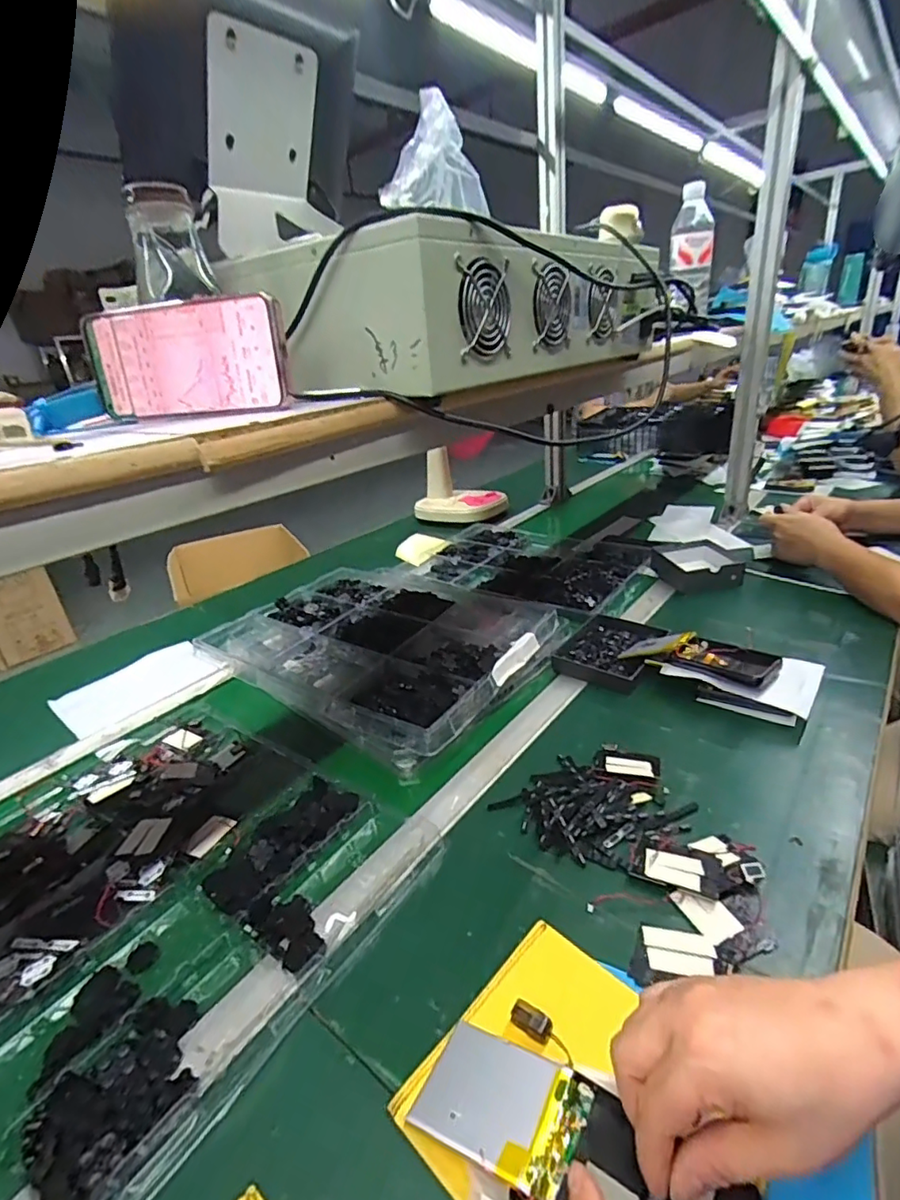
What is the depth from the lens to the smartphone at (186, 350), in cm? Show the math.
Edge pixels: (93, 368), (285, 350)
True size across the view ~ 14.3 cm
Size in pixels = sqrt((285 - 93)**2 + (368 - 350)**2) = 193 px
Focal length ~ 550 px
Distance = focal length * true size / size in pixels = 550 * 14.3 / 193 = 40.8 cm
